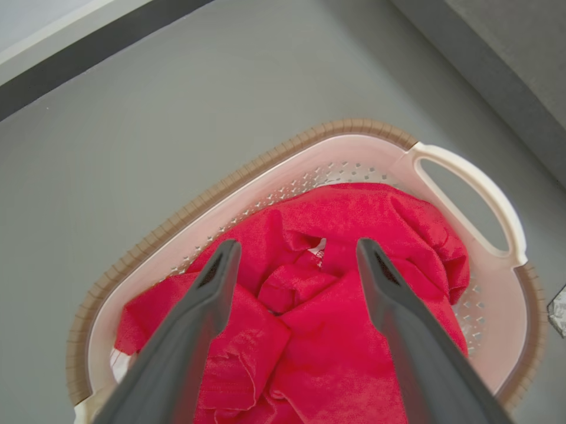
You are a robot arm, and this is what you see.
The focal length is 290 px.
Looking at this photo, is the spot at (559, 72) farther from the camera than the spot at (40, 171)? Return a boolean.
False
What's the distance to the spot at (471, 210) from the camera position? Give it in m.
0.358
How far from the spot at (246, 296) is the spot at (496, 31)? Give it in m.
0.348
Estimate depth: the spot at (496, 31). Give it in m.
0.275
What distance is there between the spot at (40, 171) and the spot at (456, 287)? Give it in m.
0.509
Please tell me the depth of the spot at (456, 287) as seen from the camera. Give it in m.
0.223
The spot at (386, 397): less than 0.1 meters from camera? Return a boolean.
False
